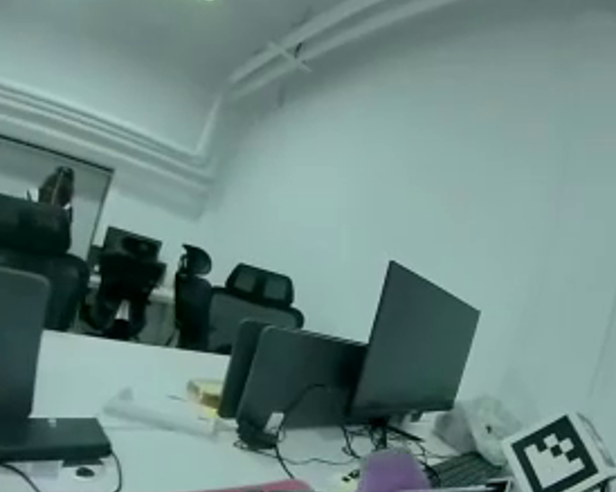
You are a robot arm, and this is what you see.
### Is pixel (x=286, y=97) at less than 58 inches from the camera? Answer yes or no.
No.

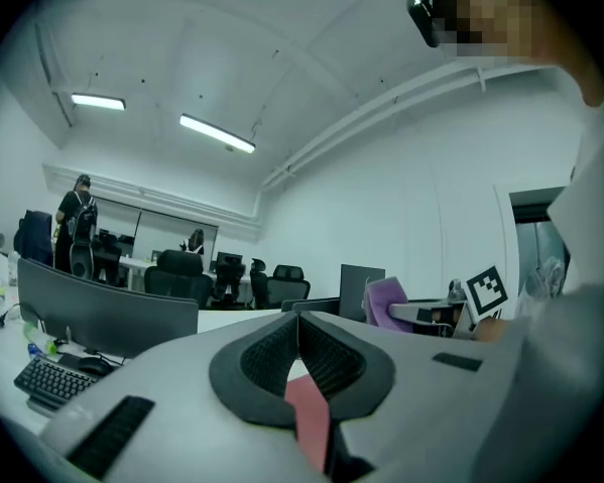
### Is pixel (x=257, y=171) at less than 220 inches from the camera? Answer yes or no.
Yes.

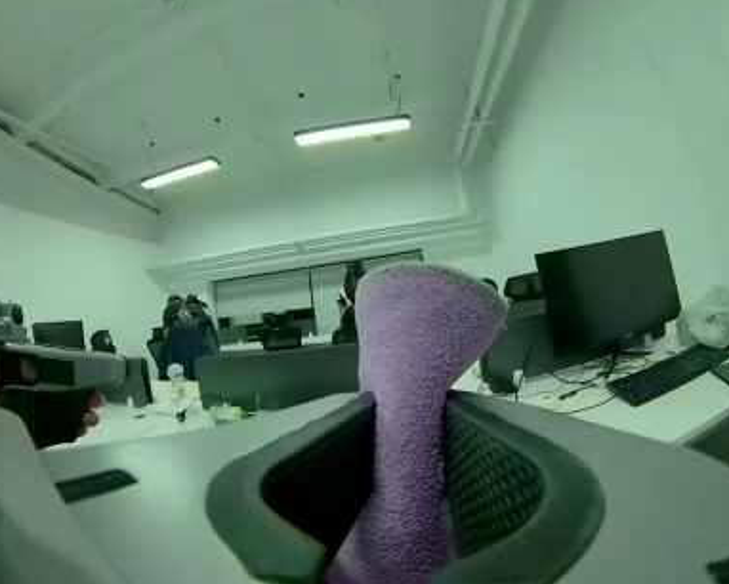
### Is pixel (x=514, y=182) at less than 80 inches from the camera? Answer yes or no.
No.

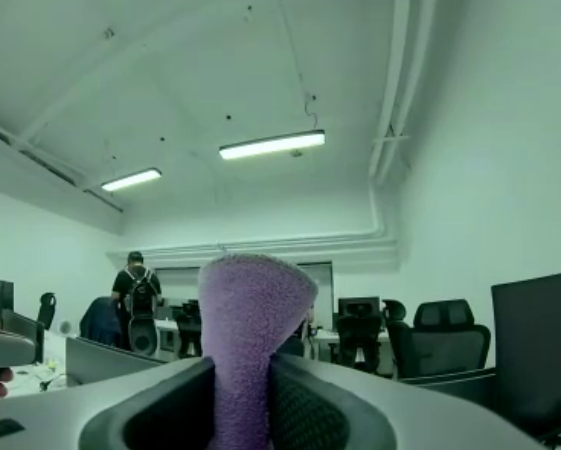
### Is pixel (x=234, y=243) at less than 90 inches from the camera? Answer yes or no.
No.

